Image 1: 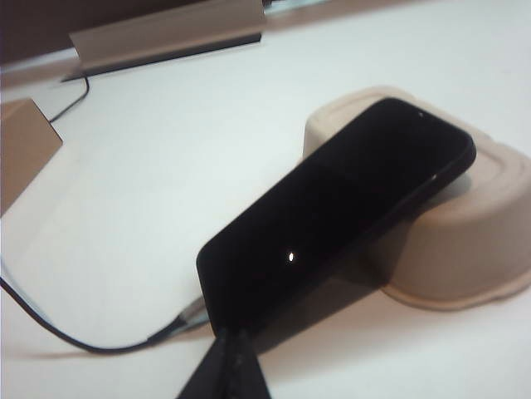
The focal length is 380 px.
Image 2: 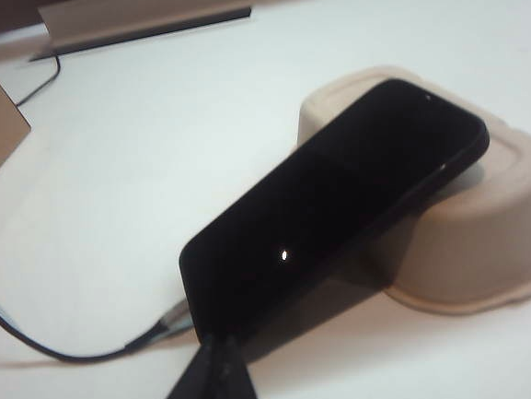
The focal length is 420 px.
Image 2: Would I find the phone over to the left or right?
right
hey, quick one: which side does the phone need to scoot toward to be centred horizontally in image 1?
left
